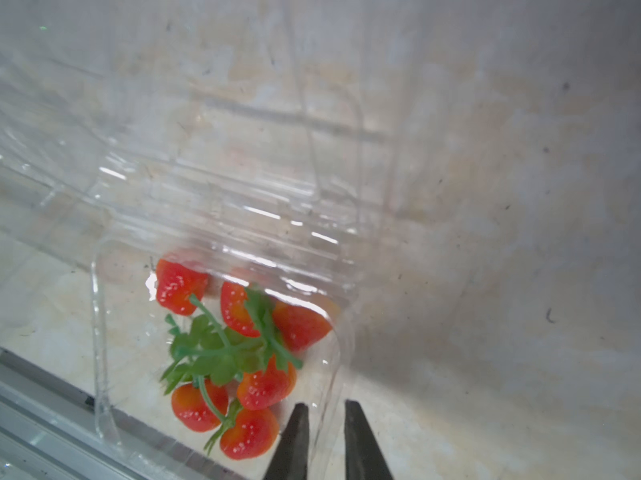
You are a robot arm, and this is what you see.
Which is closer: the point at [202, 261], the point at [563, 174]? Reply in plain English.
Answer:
The point at [563, 174] is closer.
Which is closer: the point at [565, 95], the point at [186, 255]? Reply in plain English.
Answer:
The point at [565, 95] is closer.
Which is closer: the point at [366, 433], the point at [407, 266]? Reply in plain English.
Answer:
The point at [366, 433] is closer.
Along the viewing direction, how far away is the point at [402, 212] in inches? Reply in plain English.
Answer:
4 inches or so.
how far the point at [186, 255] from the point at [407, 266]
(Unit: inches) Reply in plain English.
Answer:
4 inches
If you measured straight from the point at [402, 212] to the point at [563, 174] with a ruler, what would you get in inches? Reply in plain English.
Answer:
I'd say 2 inches.
